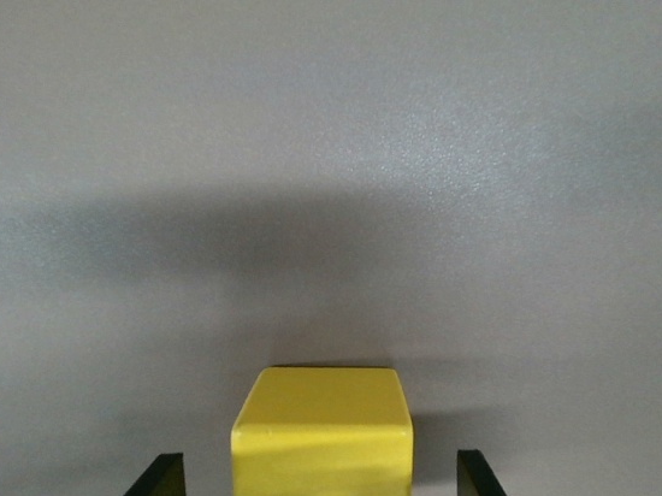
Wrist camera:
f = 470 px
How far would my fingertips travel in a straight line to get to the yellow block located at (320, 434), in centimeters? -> Looks like 4.3 cm.
